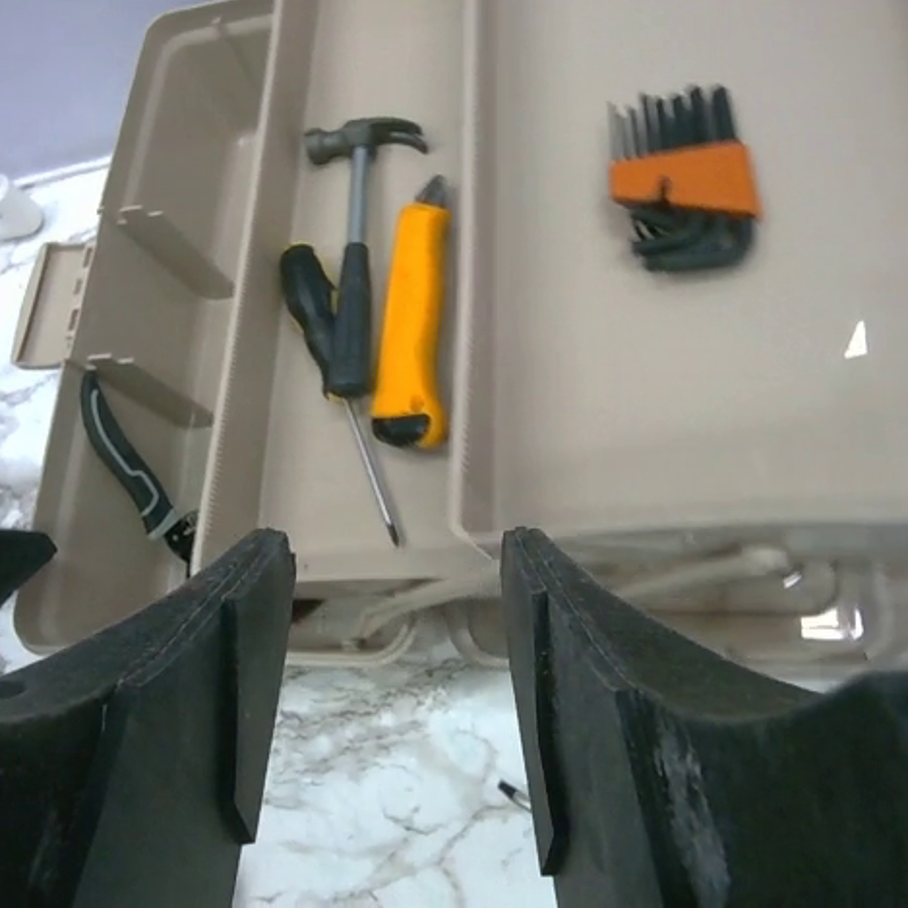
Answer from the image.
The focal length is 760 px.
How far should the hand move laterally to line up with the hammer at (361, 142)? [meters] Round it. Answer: Left 0.03 meters
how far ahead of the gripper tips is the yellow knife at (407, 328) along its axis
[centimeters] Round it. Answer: 18 centimeters
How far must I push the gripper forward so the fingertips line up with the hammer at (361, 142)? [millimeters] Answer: 294 millimeters
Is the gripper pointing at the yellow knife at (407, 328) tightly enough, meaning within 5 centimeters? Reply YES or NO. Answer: NO
